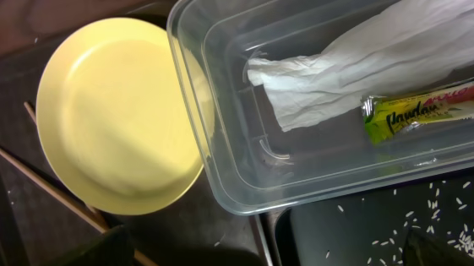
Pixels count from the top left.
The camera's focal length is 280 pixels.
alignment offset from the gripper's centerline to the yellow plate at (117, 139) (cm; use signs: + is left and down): [15.3, 3.6]
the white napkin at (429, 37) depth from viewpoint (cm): 21.1
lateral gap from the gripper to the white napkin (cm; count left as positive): -12.7
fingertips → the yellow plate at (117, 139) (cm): 24.6
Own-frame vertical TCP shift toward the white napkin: up
